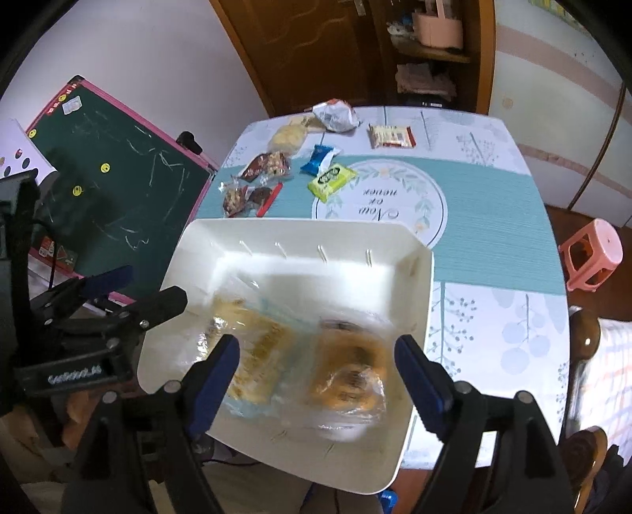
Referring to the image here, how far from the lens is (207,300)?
343mm

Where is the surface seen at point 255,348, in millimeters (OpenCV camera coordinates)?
(-68, 85, 254)

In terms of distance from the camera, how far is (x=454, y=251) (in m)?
0.276

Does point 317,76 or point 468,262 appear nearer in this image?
point 468,262

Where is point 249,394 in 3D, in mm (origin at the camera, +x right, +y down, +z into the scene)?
(-74, 135, 235)

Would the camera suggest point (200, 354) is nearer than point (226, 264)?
Yes

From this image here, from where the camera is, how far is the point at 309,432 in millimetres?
233

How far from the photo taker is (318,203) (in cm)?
36.6

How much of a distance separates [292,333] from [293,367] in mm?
41

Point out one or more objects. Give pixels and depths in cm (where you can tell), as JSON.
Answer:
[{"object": "wooden chair", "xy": [584, 336]}, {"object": "crab-roe snack packet", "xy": [348, 375], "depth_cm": 19.9}, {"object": "pink stool", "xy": [593, 253]}]

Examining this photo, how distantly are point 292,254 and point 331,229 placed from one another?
86mm

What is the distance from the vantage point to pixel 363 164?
377 millimetres

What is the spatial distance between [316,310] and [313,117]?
1.409ft

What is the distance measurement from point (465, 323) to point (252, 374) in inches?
9.76

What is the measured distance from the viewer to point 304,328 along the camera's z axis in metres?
0.288

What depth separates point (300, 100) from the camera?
4.432 feet

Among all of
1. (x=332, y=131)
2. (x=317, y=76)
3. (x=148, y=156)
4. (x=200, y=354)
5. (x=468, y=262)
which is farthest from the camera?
(x=317, y=76)

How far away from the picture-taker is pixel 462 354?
0.225 m
